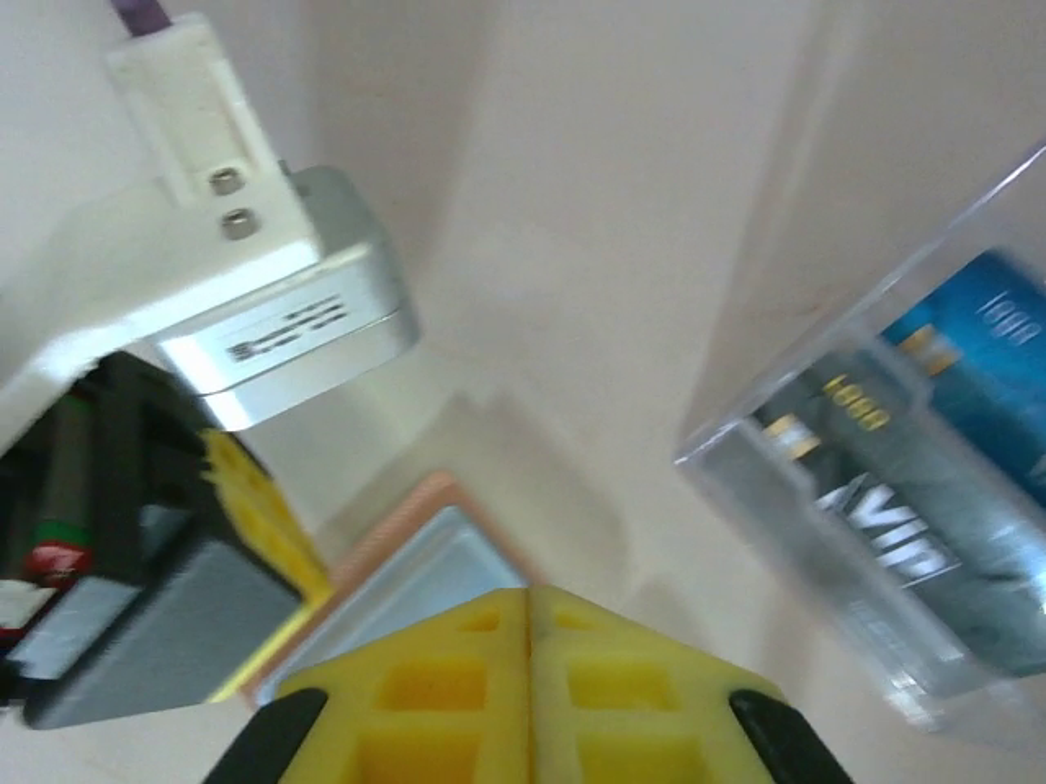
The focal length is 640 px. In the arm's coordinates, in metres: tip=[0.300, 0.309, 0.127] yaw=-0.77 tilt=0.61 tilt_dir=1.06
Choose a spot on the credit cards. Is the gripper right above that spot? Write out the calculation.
Credit cards: pixel (914, 508)
Going straight down, the gripper lands at: (589, 540)
Offset right in the picture ≈ 0.080 m
Offset up in the picture ≈ 0.012 m
Picture right, in the arm's axes = (cos(yaw), sin(yaw)) = (cos(-0.77), sin(-0.77)) = (0.718, -0.696)
Picture up, in the arm's axes = (-sin(yaw), cos(yaw)) = (0.696, 0.718)
Move = offset right × picture right + offset up × picture up = 0.080 × (0.718, -0.696) + 0.012 × (0.696, 0.718) = (0.066, -0.047) m
Goal = tip + move = (0.300, 0.309) + (0.066, -0.047) = (0.366, 0.262) m
Length of the move = √(0.066² + (-0.047)²) = 0.081 m
Lined up (within 0.02 m)? 0.081 ≥ 0.02, so no
